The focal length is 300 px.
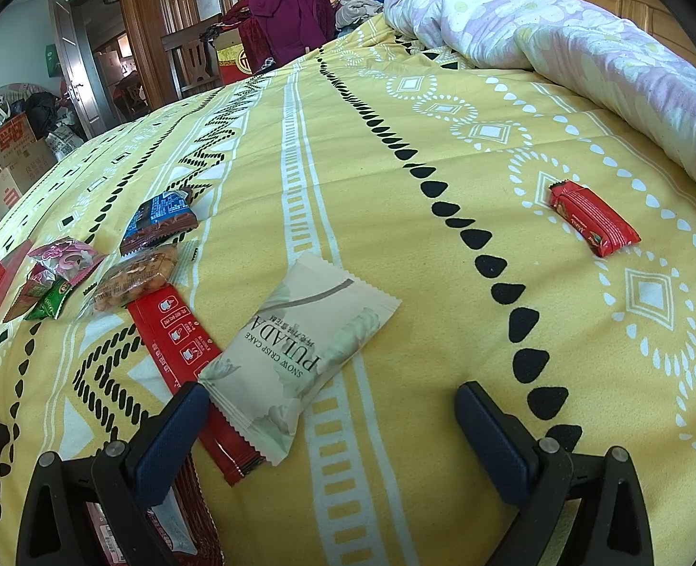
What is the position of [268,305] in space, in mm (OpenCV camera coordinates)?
(-33, 9, 117)

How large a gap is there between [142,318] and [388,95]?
40.0 cm

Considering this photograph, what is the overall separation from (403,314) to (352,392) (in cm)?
4.1

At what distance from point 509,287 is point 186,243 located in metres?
0.20

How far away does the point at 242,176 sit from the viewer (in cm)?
23.7

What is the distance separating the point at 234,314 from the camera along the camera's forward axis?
132 millimetres

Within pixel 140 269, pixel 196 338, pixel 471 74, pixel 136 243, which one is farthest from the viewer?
pixel 471 74

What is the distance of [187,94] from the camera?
4.516ft

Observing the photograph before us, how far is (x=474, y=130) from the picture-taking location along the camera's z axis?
233mm

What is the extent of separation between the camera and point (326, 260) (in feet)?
0.49

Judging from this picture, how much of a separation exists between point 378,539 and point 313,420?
0.05 m

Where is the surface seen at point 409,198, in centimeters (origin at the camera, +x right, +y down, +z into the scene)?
(3.9, -5.4, 18.0)

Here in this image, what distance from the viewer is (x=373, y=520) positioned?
0.07 meters

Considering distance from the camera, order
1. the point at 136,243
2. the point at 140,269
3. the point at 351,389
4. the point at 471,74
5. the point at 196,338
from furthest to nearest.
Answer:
the point at 471,74
the point at 136,243
the point at 140,269
the point at 196,338
the point at 351,389

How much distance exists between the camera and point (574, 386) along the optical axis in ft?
0.29

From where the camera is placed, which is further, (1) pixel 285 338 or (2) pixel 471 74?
(2) pixel 471 74

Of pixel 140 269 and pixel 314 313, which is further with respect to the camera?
pixel 140 269

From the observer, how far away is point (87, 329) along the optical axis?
0.13 metres

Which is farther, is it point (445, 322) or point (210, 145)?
point (210, 145)

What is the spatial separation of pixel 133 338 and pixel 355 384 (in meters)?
0.12

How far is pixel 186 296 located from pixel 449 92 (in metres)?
0.38

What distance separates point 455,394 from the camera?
0.324ft

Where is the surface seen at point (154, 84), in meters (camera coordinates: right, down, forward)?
(-1.253, -1.353, 1.294)
